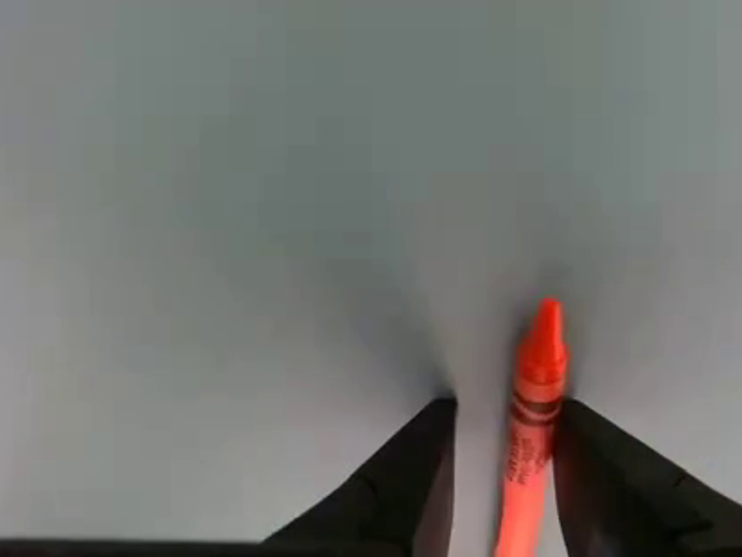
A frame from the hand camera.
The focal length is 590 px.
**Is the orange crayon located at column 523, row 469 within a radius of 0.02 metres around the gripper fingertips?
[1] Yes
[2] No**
[1] Yes

